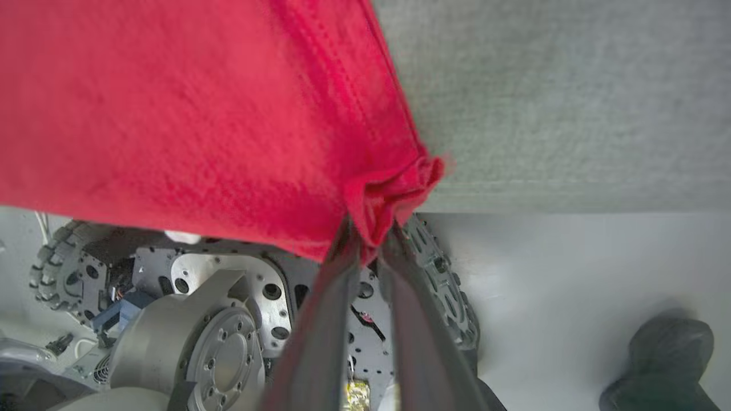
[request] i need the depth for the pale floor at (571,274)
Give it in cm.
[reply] roughly 17.7 cm
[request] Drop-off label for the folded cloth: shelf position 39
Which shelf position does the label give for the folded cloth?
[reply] The label gives shelf position 39.
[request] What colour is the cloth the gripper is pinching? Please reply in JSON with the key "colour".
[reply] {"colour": "red"}
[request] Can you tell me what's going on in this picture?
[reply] A robot gripper is pinching the corner of a piece of fabric at the edge of a grey-green surface, with metal machinery and a pale floor visible below.
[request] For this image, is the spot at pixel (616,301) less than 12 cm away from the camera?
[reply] no
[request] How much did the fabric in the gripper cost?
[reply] Can't tell from the photo.
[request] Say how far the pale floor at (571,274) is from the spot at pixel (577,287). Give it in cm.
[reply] roughly 1.3 cm
